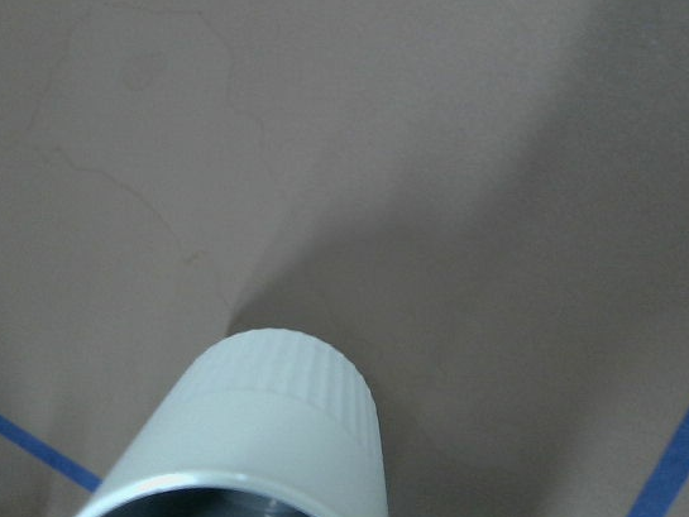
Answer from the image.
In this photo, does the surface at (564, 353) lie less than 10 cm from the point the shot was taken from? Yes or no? no
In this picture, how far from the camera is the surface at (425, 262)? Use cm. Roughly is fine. Approximately 21 cm.
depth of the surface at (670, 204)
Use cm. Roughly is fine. That's 18 cm.
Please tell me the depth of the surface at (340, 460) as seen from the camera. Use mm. I'd estimate 142 mm.
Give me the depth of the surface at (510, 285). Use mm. It's roughly 204 mm from the lens.
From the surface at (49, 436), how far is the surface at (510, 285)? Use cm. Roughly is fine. My estimate is 23 cm.
